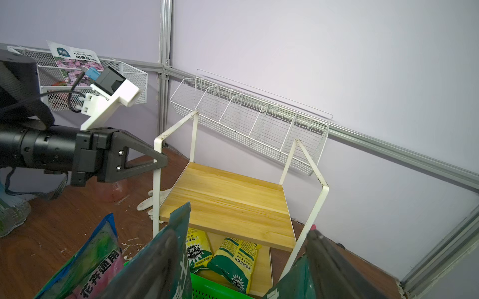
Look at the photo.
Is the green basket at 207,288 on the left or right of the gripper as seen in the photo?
Left
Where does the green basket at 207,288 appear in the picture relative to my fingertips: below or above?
Below
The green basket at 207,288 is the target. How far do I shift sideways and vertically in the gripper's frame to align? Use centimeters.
Left 6.8 centimeters; down 29.8 centimeters
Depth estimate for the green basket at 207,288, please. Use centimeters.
About 33.3 centimeters
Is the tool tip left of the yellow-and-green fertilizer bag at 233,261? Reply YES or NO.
NO
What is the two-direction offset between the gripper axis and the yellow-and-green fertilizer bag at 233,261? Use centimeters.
Left 2.0 centimeters; down 35.1 centimeters
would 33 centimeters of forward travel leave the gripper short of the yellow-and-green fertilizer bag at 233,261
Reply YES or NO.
NO
